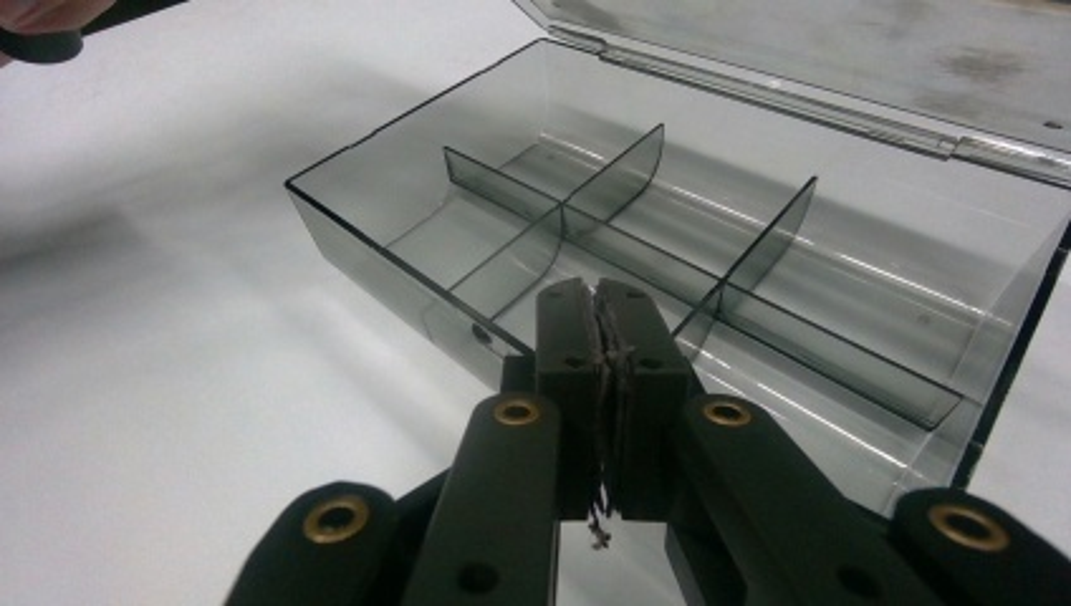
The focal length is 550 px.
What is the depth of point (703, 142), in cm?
20.1
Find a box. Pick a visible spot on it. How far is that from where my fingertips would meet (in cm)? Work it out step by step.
Where the fingertips would meet: at (578, 334), depth ≈ 11.2 cm
Box: at (834, 228), depth ≈ 18.5 cm
Forward = object depth - fingertip depth = 18.5 - 11.2 = 7.3 cm
Right of the fingertips ≈ 9.3 cm
Down from the fingertips ≈ -3.1 cm
Total distance = √(forward² + right² + down²) = √(7.3² + 9.3² + (-3.1)²) = 12.2 cm
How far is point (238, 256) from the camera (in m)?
0.220
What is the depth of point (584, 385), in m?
0.075
